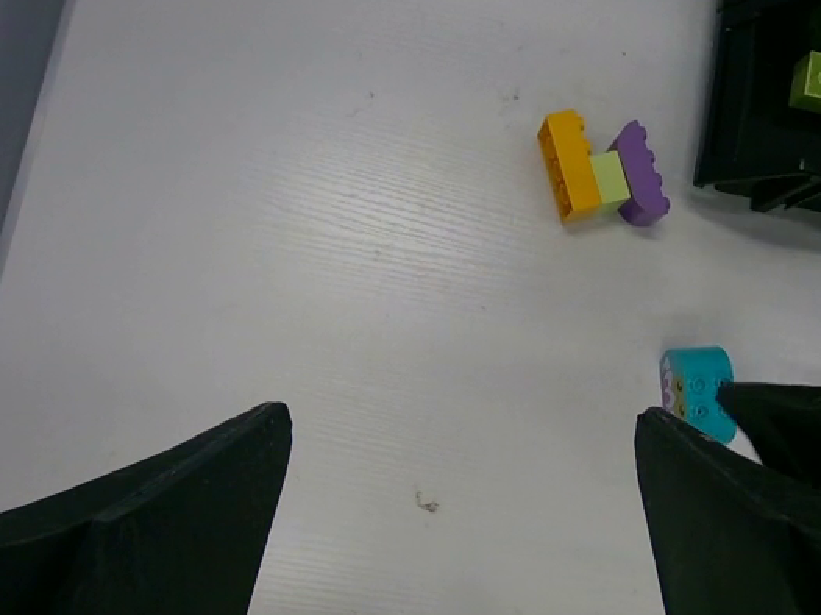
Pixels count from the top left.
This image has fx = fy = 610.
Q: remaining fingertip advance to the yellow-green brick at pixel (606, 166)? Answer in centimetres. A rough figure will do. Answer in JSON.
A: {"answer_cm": 25}
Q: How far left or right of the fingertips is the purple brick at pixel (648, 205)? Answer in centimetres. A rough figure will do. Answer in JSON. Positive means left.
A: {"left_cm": -11}
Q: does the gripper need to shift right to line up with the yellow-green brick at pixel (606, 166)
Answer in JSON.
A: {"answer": true}
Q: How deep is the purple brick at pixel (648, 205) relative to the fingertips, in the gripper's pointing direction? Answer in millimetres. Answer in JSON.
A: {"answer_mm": 229}
